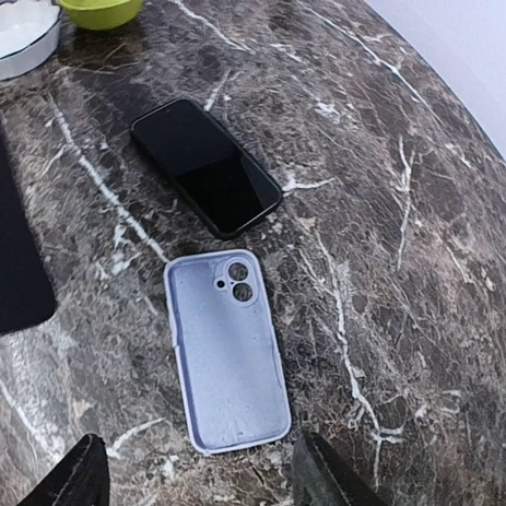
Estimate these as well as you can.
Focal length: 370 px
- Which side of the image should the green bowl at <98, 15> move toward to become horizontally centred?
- Right
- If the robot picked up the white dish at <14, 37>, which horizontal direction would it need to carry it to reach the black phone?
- Right
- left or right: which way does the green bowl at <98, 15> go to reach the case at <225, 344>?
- Right
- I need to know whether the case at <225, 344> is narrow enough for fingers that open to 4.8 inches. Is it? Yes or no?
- Yes
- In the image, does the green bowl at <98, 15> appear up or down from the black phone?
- Up
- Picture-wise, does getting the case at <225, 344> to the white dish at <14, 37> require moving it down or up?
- Up
